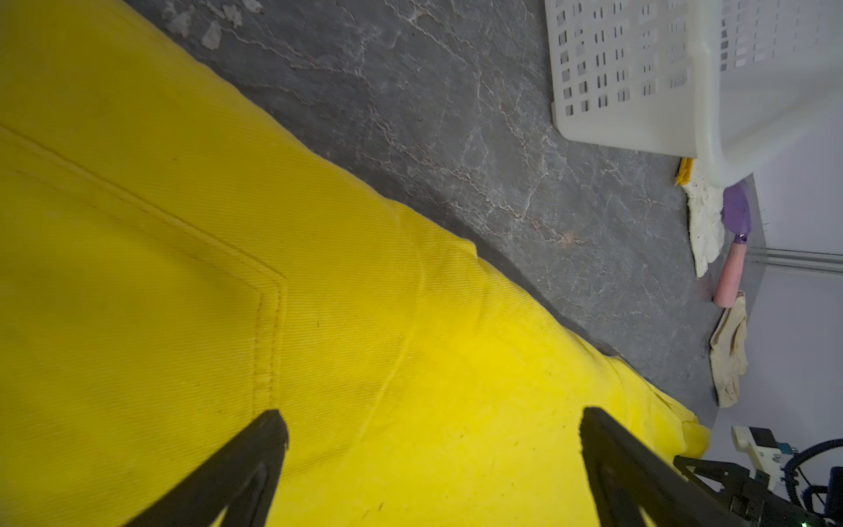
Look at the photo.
Q: In the photo, does the white perforated basket at (x=704, y=79) lie right or left of the big bright-yellow soft cloth trousers at (x=217, y=284)? Format: JSON
A: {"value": "right"}
Q: Looking at the frame, which way is the big bright-yellow soft cloth trousers at (x=217, y=284) from the white perforated basket at (x=704, y=79), up or down? Format: JSON
A: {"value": "down"}
